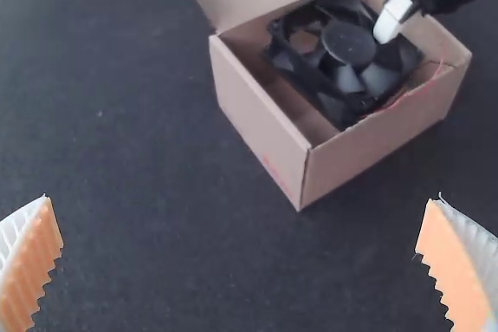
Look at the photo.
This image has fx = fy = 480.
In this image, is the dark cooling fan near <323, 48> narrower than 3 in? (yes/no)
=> no
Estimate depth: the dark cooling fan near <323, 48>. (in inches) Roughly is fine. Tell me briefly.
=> Close to 14 in.
